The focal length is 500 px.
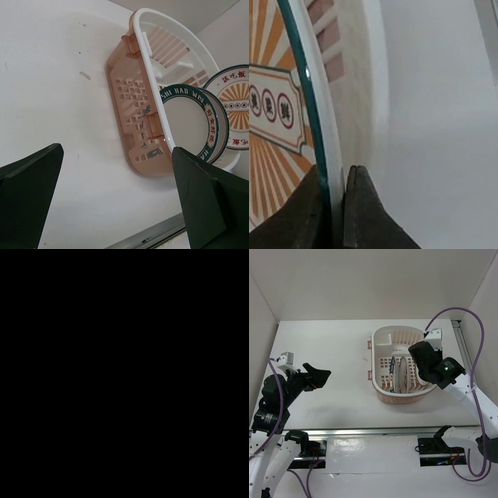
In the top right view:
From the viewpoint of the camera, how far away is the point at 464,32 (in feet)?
1.592

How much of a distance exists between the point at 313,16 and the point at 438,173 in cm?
19.8

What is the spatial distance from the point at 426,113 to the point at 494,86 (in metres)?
0.082

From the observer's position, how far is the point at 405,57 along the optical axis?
0.458 m

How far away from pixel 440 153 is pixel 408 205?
5.7 cm

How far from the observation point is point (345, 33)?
29.0cm

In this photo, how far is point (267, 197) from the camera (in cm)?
20.1

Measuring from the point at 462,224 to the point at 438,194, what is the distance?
0.037 metres

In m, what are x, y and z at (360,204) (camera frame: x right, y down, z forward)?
(-0.003, 0.017, 0.109)

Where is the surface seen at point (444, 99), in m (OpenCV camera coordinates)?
(0.066, -0.024, 0.467)

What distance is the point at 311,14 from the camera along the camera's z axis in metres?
0.333

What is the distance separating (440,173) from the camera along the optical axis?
456mm

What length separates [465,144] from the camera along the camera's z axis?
470 mm

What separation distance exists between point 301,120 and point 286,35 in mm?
27

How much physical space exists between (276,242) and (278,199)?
10.7 centimetres

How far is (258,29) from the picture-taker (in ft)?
0.565

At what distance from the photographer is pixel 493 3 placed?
0.522 m

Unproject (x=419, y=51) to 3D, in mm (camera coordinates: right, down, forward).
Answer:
(42, -69, 464)
